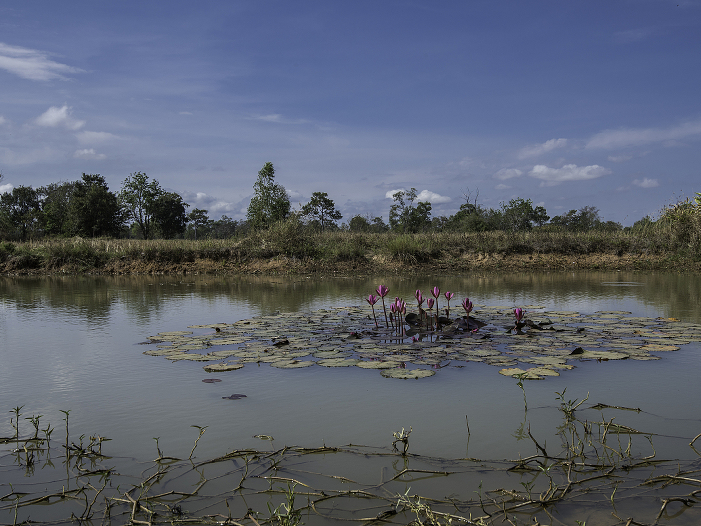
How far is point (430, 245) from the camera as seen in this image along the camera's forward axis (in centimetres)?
1872

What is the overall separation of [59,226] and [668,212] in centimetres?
5346

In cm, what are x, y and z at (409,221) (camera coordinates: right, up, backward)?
(447, 311, -3555)

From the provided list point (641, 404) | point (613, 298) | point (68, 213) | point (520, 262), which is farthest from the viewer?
point (68, 213)

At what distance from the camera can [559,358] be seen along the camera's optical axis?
404 cm

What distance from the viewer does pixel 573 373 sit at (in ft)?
12.1

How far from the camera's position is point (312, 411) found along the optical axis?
3033 millimetres

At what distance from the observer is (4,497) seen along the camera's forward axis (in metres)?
2.10

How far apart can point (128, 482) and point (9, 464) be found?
2.34ft

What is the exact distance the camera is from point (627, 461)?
224cm

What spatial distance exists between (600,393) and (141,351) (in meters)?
4.13

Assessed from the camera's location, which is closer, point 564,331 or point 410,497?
point 410,497

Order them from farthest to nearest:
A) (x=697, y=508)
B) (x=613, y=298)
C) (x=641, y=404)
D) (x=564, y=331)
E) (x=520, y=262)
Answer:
(x=520, y=262) > (x=613, y=298) > (x=564, y=331) > (x=641, y=404) > (x=697, y=508)

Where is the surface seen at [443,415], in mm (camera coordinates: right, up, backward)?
(573, -934, -2888)

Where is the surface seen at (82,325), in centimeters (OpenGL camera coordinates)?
(-358, -84, -642)

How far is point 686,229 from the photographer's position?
1725 cm

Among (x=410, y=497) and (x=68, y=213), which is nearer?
(x=410, y=497)

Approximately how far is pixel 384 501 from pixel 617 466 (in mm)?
1151

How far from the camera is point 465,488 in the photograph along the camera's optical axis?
2052 mm

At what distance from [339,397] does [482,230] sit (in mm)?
28505

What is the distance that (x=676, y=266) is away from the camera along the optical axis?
1625cm

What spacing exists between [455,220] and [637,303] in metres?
31.8

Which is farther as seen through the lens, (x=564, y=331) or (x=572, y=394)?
(x=564, y=331)
